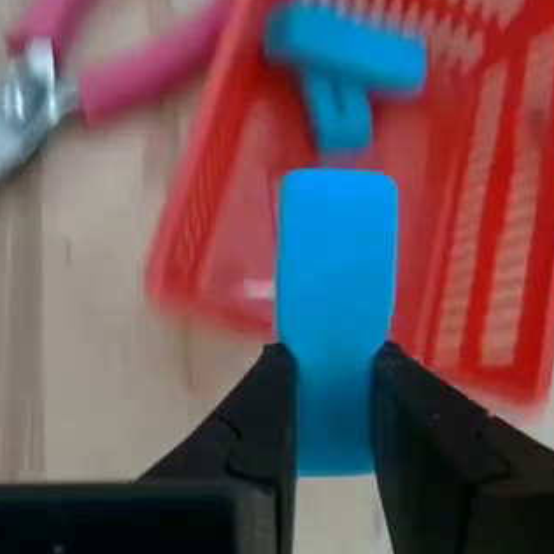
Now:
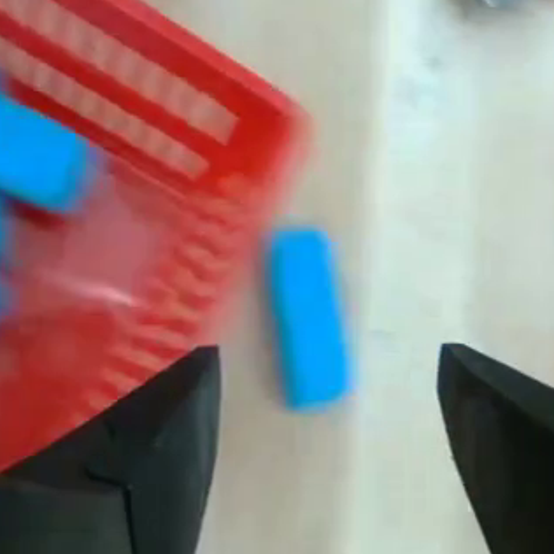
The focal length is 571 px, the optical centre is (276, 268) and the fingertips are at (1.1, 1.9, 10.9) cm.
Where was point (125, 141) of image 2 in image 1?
[432, 46]
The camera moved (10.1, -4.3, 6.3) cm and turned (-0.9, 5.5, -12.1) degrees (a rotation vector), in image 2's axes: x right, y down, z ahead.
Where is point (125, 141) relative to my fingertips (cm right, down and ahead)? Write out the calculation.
In image 1: (432, 46)
Lens distortion: small
Corrected for the turn = (432, 46) rotated by (0.9, -5.5, 12.1) degrees = (418, 73)
Disparity in x = 418 - 125 = 293 px
Pixels from centre = 418 - 276 = 142 px
Depth = (focal length · move right - pixels from centre · move ahead) / disparity = (571 · 10.1 - 142 · 6.3) / 293 = (5767.1 - 894.6) / 293 = 4872.5 / 293 = 16.6 cm
Right of the camera = (x - centre x) · depth / focal length = (125 - 276) · 16.6 / 571 = -4.4 cm
Down from the camera = (y - centre y) · depth / focal length = (141 - 268) · 16.6 / 571 = -3.7 cm
Offset = (right, down, depth) - fingertips = (-4.4, -3.7, 16.6) - (1.1, 1.9, 10.9) = (-5.5, -5.6, 5.7) cm
Would the fingertips close on that exact spot? no
